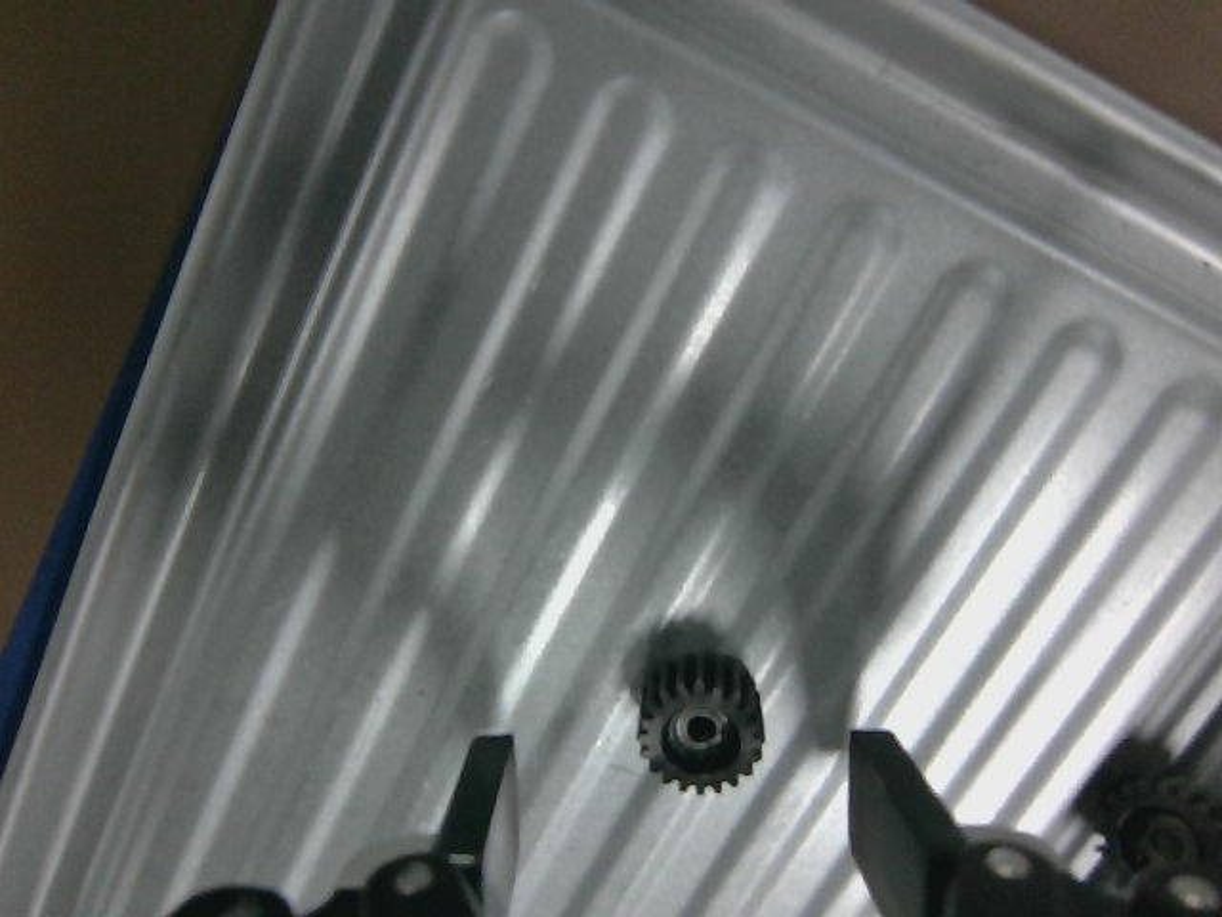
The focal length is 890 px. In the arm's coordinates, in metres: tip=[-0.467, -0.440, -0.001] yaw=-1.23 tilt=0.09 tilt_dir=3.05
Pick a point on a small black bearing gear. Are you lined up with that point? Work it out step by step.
Small black bearing gear: at (701, 726)
Where the gripper would land: (680, 778)
Gap right in the picture ≈ 0.003 m
Gap up in the picture ≈ 0.013 m
Picture right, in the arm's axes = (cos(yaw), sin(yaw)) = (cos(-1.23), sin(-1.23)) = (0.334, -0.942)
Picture up, in the arm's axes = (-sin(yaw), cos(yaw)) = (0.942, 0.334)
Move = gap right · picture right + gap up · picture up = 0.003 · (0.334, -0.942) + 0.013 · (0.942, 0.334) = (0.013, 0.002) m
New position = tip + move = (-0.467, -0.440) + (0.013, 0.002) = (-0.454, -0.438) m
Distance to move = √(0.013² + 0.002²) = 0.013 m
Lined up (within 0.02 m)? 0.013 < 0.02, so yes
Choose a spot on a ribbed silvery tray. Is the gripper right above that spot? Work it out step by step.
Ribbed silvery tray: at (573, 344)
Where the gripper would land: (680, 778)
Gap right in the picture ≈ -0.017 m
Gap up in the picture ≈ 0.078 m
Picture right, in the arm's axes = (cos(yaw), sin(yaw)) = (cos(-1.23), sin(-1.23)) = (0.334, -0.942)
Picture up, in the arm's axes = (-sin(yaw), cos(yaw)) = (0.942, 0.334)
Move = gap right · picture right + gap up · picture up = -0.017 · (0.334, -0.942) + 0.078 · (0.942, 0.334) = (0.068, 0.042) m
New position = tip + move = (-0.467, -0.440) + (0.068, 0.042) = (-0.399, -0.398) m
Distance to move = √(0.068² + 0.042²) = 0.080 m
Lined up (within 0.02 m)? 0.080 ≥ 0.02, so no
